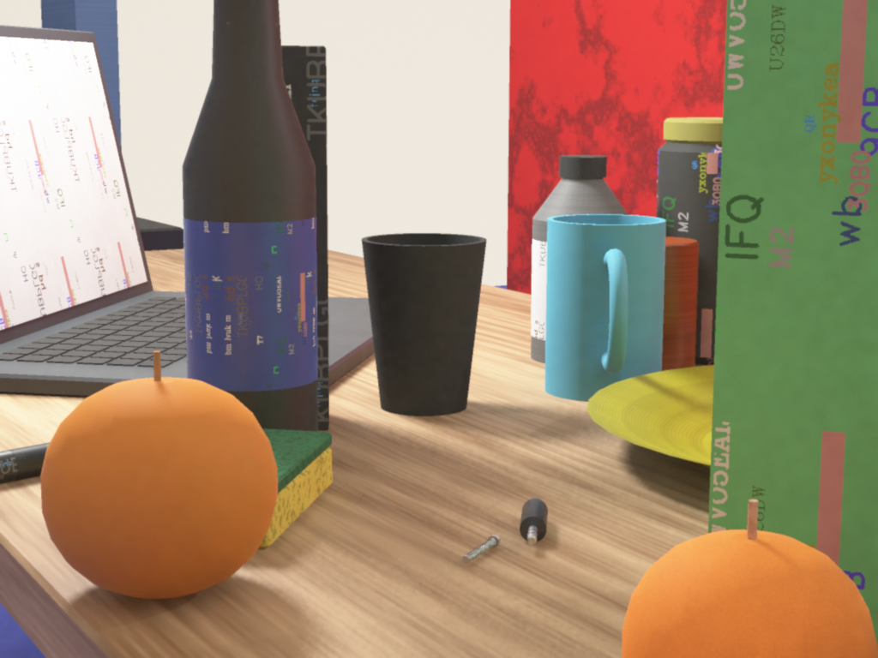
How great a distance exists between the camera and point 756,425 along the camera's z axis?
1.512 ft

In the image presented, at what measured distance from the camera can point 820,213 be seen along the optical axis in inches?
17.46

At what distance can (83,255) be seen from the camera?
3.465ft

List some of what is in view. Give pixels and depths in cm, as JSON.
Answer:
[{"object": "bolt", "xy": [482, 548], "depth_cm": 55.1}, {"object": "mug", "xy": [603, 302], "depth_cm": 80.9}]

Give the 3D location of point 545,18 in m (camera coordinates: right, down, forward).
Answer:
(0.122, -0.356, 1.679)

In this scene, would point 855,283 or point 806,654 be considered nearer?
point 806,654

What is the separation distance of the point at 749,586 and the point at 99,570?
224 millimetres

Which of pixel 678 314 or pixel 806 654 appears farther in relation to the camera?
pixel 678 314

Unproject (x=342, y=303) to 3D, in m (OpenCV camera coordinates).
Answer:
(-0.072, -0.019, 1.100)

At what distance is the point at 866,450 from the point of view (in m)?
0.449

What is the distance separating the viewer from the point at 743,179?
45.1cm

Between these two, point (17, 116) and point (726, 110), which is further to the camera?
point (17, 116)

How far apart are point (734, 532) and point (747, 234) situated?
0.108 m

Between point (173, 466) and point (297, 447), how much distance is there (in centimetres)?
14.6

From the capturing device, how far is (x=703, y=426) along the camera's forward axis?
2.422 feet

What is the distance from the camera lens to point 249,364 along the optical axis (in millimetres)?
650

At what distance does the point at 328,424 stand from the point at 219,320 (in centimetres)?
12.0

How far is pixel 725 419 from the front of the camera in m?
0.464
